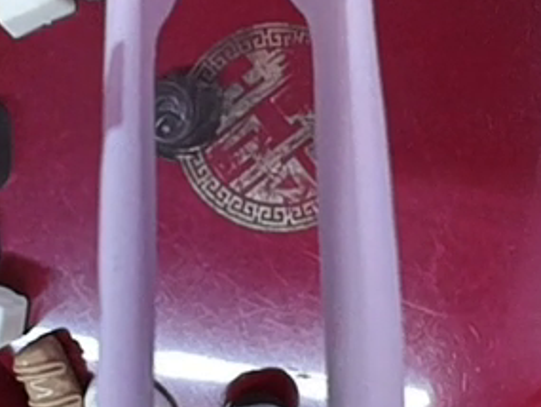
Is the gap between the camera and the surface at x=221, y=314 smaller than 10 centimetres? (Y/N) N
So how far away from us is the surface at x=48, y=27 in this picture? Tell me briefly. Depth: 21.9 centimetres.
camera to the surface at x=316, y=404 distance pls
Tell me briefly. 22.4 centimetres or so.
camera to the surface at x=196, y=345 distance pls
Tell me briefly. 22.6 centimetres from the camera.
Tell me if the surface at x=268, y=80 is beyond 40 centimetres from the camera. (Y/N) N
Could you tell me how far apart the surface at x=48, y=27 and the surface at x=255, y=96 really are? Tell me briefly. Best guess: 8.0 centimetres.
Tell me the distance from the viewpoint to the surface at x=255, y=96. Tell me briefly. Close to 21.4 centimetres.
